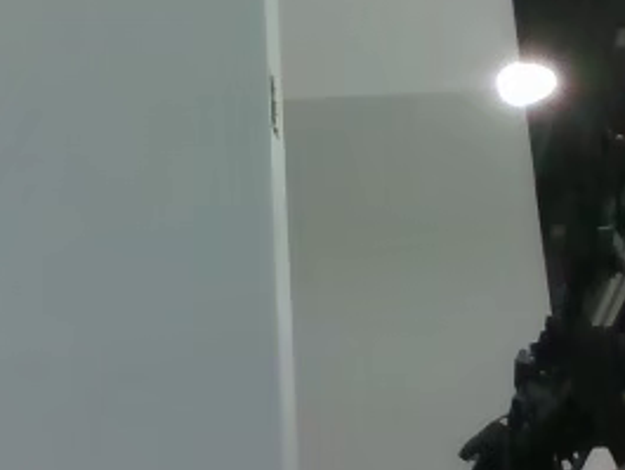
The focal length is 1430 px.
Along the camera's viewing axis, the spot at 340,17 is 207.7 cm out.
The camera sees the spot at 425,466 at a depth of 183.0 cm.
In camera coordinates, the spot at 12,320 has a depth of 87.2 cm.
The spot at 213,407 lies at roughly 85.2 cm from the camera.
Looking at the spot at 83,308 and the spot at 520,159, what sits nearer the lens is the spot at 83,308.
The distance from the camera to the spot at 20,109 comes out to 93.3 cm.
